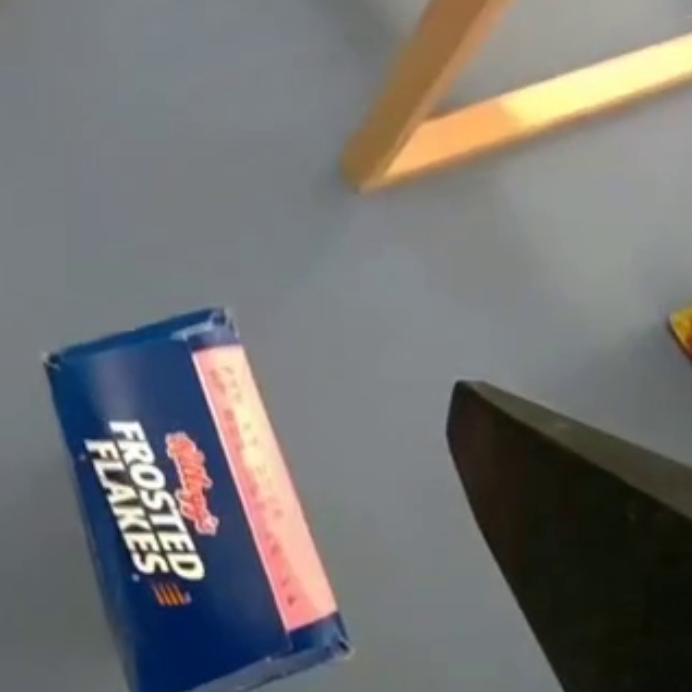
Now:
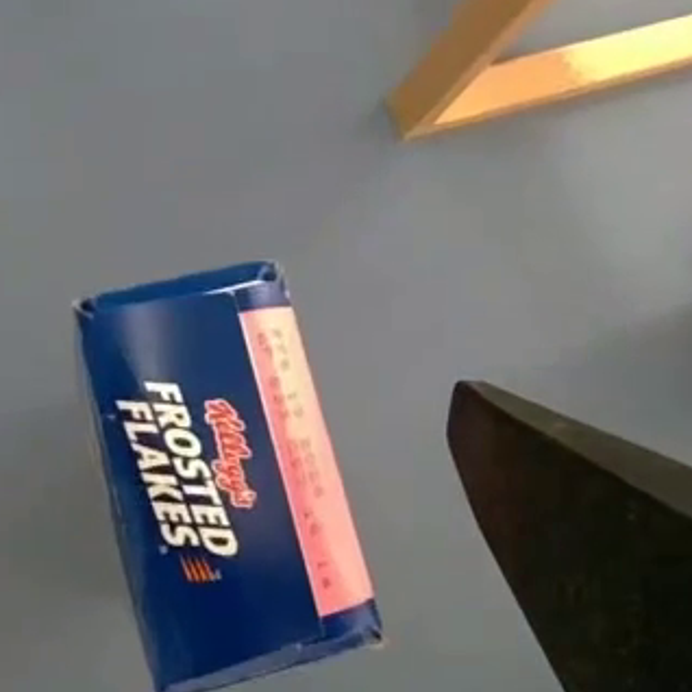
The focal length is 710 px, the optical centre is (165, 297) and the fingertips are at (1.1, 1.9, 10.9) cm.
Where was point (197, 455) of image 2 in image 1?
[161, 487]
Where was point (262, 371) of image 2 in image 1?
[216, 405]
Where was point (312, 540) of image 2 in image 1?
[274, 560]
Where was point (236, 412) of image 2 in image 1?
[195, 445]
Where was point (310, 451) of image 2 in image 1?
[266, 477]
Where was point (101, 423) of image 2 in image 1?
[73, 465]
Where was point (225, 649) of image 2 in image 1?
[199, 667]
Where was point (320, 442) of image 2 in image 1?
[276, 468]
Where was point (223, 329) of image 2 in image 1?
[177, 370]
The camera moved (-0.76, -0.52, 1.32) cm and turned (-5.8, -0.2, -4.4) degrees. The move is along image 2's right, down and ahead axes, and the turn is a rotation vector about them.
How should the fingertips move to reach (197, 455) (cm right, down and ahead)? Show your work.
Same point in image 1: (161, 487)
Lens distortion: small
Corrected for the turn = (161, 487) rotated by (5.8, 0.2, 4.4) degrees = (152, 411)
Parallax in x = 152 - 197 = -45 px
Pixels from centre = 152 - 165 = -13 px
Depth = (focal length * move right - pixels from centre * move ahead) / parallax = (710 * (-0.76) - (-13) * 1.32) / (-45) = (-539.6 - (-17.16)) / (-45) = -522.44 / (-45) = 11.6 cm
Right of the camera = (x - centre x) * depth / focal length = (197 - 165) * 11.6 / 710 = 0.5 cm
Down from the camera = (y - centre y) * depth / focal length = (455 - 297) * 11.6 / 710 = 2.6 cm
Offset = (right, down, depth) - fingertips = (0.5, 2.6, 11.6) - (1.1, 1.9, 10.9) = (-0.6, 0.7, 0.7) cm
Is that point where the fingertips would close? yes
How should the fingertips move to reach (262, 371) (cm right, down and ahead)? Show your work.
Same point in image 1: (216, 405)
Lens distortion: small
Corrected for the turn = (216, 405) rotated by (5.8, 0.2, 4.4) degrees = (212, 336)
Parallax in x = 212 - 262 = -50 px
Pixels from centre = 212 - 165 = 47 px
Depth = (focal length * move right - pixels from centre * move ahead) / parallax = (710 * (-0.76) - 47 * 1.32) / (-50) = (-539.6 - 62.04) / (-50) = -601.64 / (-50) = 12.0 cm
Right of the camera = (x - centre x) * depth / focal length = (262 - 165) * 12.0 / 710 = 1.6 cm
Down from the camera = (y - centre y) * depth / focal length = (371 - 297) * 12.0 / 710 = 1.3 cm
Offset = (right, down, depth) - fingertips = (1.6, 1.3, 12.0) - (1.1, 1.9, 10.9) = (0.5, -0.6, 1.1) cm
Is that point where the fingertips would close? maybe
